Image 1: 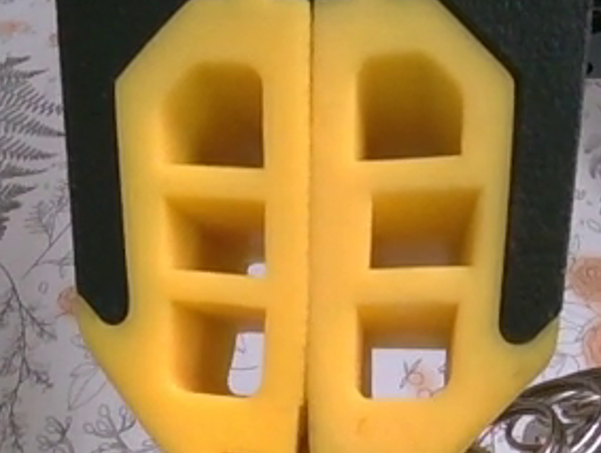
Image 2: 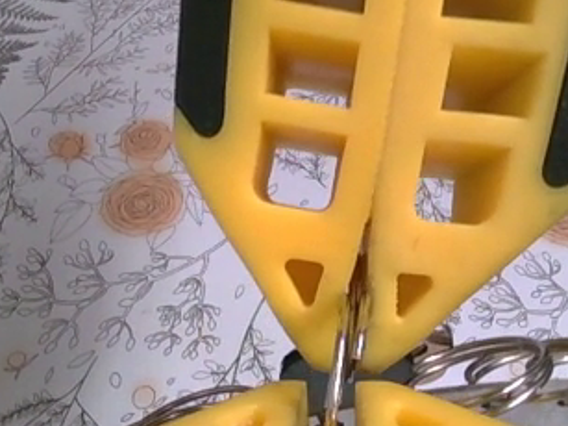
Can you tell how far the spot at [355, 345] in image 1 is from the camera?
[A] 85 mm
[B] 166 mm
[A] 85 mm
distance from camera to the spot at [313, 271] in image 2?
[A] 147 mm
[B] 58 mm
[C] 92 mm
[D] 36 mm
[C] 92 mm
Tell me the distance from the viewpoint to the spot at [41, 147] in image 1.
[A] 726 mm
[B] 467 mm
[B] 467 mm
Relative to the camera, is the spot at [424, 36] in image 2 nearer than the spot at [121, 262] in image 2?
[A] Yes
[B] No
[A] Yes
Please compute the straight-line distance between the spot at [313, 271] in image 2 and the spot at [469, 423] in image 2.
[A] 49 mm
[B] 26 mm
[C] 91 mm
[B] 26 mm
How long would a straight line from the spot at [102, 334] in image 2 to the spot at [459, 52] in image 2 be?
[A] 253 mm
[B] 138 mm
[A] 253 mm
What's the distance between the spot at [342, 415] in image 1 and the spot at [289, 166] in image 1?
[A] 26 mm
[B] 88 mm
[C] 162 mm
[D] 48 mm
[A] 26 mm
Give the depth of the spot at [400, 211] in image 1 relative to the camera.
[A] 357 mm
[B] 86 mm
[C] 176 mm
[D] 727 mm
[B] 86 mm
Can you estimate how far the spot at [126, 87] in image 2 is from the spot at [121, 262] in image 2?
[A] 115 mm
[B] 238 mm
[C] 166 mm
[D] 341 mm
[A] 115 mm
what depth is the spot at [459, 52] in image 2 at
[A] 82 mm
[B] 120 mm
[A] 82 mm
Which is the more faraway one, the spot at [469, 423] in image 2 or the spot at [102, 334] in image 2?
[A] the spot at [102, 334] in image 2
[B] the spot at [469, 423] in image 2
[A] the spot at [102, 334] in image 2
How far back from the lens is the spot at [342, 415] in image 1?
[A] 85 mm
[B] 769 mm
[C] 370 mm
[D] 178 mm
[A] 85 mm
